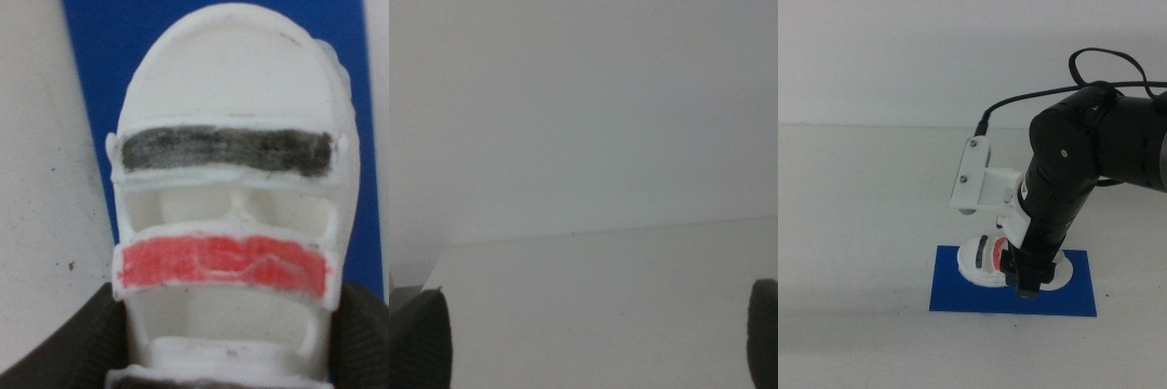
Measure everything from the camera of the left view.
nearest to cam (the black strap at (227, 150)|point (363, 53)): the black strap at (227, 150)
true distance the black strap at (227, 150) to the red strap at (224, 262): 22 mm
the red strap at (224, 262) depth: 89 mm
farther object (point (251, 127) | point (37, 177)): point (37, 177)
